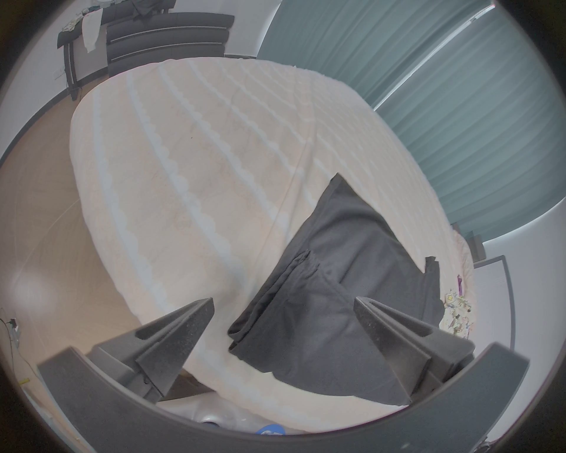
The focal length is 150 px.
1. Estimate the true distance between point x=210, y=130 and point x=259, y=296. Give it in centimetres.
About 23.8 cm
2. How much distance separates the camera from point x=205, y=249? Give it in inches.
About 5.7 in
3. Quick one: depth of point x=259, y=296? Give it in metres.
About 0.148 m
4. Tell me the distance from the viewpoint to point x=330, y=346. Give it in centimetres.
About 15.6 cm
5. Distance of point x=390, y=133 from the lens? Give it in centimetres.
About 75.8 cm
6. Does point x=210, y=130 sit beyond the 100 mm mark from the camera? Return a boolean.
True
